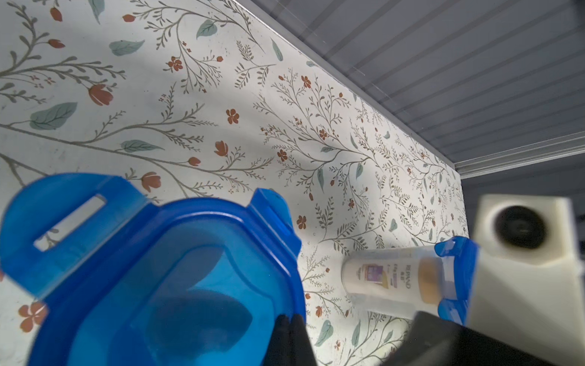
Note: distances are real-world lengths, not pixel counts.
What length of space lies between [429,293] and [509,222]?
159 millimetres

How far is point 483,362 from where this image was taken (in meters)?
0.117

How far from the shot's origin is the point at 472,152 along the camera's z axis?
28.03 inches

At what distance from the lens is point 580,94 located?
1.587ft

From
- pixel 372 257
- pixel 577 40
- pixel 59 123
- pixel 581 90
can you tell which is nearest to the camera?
pixel 59 123

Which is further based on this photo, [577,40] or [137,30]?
[577,40]

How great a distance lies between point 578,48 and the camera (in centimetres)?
39.6

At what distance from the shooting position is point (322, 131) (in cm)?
36.9

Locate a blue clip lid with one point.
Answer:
(161, 302)

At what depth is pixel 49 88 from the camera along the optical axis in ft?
0.578

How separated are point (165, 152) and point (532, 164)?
858 mm

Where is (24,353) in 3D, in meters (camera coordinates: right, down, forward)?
(-0.161, 0.096, 0.145)

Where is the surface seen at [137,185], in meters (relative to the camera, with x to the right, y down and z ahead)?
(-0.126, 0.002, 0.200)

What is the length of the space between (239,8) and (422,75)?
0.340 metres

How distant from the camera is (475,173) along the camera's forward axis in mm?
753

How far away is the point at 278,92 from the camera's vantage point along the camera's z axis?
326 millimetres

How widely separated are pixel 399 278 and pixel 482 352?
16.2 centimetres

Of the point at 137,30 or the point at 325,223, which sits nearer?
the point at 137,30
